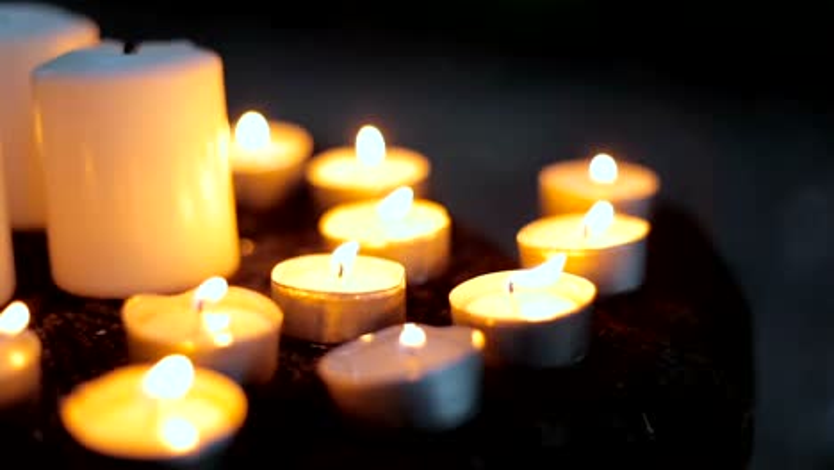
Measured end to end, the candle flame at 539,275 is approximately 1.6 cm.
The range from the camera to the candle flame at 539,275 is 48.2 cm.
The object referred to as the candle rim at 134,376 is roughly 4.1 cm long.
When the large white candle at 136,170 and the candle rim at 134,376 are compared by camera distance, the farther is the large white candle.
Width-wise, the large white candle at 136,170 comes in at 4.8 cm.
